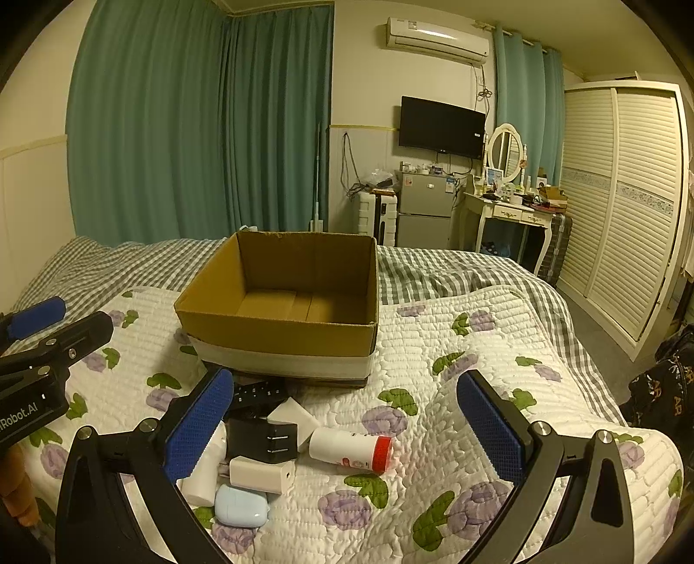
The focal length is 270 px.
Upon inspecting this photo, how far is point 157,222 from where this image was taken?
1.232 m

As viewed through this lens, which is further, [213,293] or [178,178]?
[178,178]

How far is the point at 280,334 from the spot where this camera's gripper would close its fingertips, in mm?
135

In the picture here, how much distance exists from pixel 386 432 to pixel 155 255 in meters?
0.627

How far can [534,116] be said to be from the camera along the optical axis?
5.237ft

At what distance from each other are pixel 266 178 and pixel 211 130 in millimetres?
670

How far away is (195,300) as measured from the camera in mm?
285

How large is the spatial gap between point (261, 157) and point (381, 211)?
1180mm

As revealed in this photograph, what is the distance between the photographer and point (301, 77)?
1.700 metres

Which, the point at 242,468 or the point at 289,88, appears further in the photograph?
the point at 289,88

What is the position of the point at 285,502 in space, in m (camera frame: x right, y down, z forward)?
(-0.056, 0.192, 0.183)

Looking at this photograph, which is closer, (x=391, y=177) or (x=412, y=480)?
(x=412, y=480)

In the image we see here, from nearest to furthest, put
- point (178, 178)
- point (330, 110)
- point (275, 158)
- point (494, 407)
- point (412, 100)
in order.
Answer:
point (494, 407) < point (178, 178) < point (412, 100) < point (330, 110) < point (275, 158)

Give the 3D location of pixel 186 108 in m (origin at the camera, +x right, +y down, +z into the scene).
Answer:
(-1.077, -1.225, 1.240)

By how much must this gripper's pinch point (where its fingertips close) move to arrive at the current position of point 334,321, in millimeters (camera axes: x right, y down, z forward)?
(-19, 9, 268)

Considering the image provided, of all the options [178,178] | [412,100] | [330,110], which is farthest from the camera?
[330,110]

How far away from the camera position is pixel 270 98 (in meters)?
1.774

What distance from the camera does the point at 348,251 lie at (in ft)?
1.312

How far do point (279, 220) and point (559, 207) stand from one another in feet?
8.128

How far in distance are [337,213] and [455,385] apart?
2.114 m

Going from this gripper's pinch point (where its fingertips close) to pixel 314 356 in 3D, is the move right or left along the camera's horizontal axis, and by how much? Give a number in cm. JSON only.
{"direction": "left", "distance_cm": 3.4}

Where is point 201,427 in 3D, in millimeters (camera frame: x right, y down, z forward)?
(-50, 46, 73)

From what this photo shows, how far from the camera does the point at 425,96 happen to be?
1.702 meters

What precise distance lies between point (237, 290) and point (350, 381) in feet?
0.768

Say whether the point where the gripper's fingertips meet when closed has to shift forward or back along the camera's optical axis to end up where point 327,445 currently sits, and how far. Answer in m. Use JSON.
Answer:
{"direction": "forward", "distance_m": 0.092}

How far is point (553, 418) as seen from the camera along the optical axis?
0.525 feet

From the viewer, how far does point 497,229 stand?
81.17 inches
